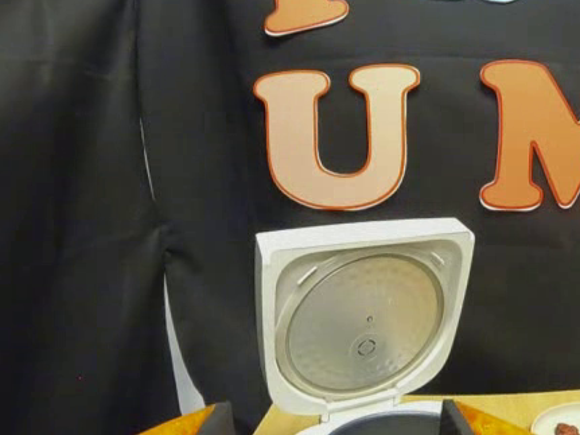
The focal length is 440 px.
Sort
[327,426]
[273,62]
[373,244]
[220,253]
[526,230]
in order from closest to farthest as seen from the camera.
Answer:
1. [373,244]
2. [327,426]
3. [526,230]
4. [273,62]
5. [220,253]

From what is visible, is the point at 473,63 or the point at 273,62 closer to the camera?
the point at 473,63

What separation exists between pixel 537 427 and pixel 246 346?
66.7cm

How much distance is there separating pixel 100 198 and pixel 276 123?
407 mm

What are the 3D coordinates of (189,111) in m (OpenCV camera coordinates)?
(-0.235, -0.277, 0.945)

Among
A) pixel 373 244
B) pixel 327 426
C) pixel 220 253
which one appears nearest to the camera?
pixel 373 244

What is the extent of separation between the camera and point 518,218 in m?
0.717

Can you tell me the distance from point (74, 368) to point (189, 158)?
1.856ft

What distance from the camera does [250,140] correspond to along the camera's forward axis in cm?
91.5

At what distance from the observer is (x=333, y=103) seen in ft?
2.699

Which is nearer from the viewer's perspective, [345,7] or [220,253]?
[345,7]

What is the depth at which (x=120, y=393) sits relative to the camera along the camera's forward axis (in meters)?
0.794

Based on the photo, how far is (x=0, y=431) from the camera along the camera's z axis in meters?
0.510

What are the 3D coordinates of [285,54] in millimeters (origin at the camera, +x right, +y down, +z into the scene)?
(-15, -389, 848)

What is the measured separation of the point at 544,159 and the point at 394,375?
1.744 ft

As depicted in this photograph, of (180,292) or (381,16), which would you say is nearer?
(381,16)

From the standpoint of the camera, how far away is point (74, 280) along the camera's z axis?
746 millimetres

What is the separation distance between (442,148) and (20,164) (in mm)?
764

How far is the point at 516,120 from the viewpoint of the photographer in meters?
0.695

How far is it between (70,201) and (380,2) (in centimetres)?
75.4

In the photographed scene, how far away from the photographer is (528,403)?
0.643 meters

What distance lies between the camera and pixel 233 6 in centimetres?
87.7

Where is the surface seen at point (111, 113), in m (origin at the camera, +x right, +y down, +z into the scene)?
(-0.400, -0.262, 0.875)
